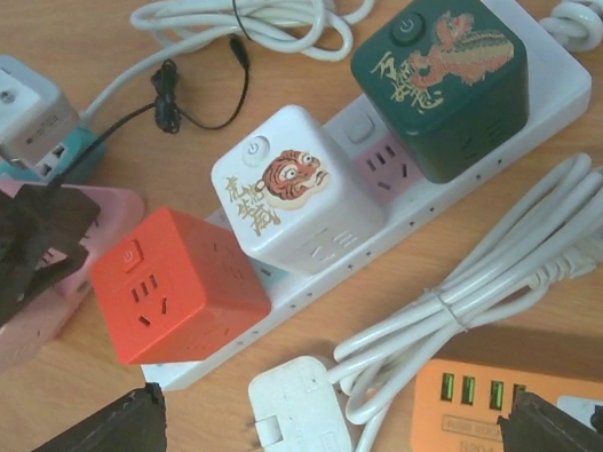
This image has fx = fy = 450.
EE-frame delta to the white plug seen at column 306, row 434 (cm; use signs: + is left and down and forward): [1.6, 12.3, 10.8]
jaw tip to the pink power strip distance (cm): 28.7
